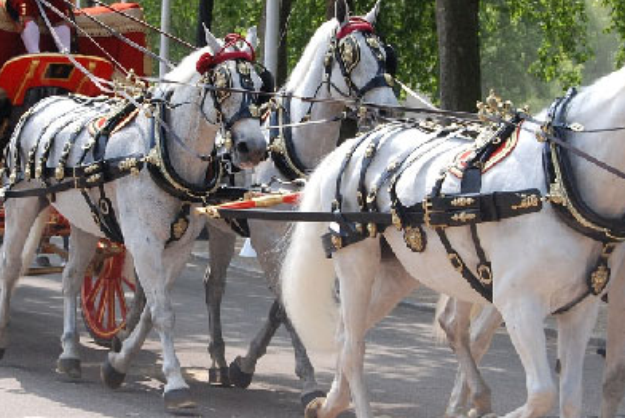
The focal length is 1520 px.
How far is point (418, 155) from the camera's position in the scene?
313 inches

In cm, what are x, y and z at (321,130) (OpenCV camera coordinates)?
(6, -51, 986)

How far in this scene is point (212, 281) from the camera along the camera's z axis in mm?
10443

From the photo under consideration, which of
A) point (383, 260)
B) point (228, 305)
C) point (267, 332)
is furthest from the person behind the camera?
point (228, 305)

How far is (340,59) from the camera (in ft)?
31.6

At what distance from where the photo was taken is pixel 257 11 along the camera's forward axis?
1231 inches

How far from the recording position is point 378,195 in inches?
314

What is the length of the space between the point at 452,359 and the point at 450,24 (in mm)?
6599

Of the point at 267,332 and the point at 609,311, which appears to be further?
the point at 267,332

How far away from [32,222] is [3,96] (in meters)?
1.35

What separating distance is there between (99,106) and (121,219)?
139 cm

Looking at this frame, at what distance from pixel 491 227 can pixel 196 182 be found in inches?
106

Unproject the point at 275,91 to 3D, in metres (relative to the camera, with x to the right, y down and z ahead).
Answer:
(-0.23, -0.73, 9.41)

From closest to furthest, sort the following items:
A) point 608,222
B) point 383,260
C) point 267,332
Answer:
1. point 608,222
2. point 383,260
3. point 267,332

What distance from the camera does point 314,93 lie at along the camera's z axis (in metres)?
9.73

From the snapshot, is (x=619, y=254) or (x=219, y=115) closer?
(x=619, y=254)

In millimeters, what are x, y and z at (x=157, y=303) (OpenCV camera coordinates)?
(-954, 583, 9290)

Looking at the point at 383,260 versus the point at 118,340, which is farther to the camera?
the point at 118,340

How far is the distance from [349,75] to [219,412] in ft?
7.39

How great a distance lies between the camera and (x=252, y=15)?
102 ft

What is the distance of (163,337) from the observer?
9.19 m

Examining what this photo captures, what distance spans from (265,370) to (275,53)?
7107mm

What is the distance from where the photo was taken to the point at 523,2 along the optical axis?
1254 inches
